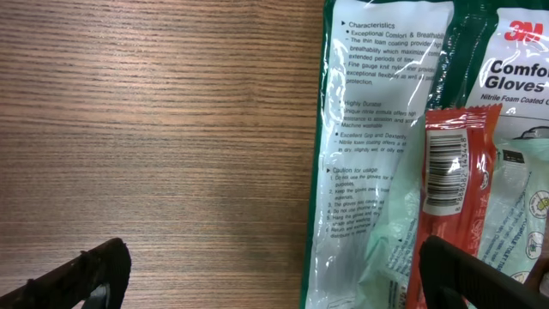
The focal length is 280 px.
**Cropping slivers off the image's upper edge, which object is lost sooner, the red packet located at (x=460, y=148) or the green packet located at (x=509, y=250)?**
the red packet

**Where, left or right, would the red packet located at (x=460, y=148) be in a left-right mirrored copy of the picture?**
left

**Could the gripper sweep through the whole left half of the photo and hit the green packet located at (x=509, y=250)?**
no

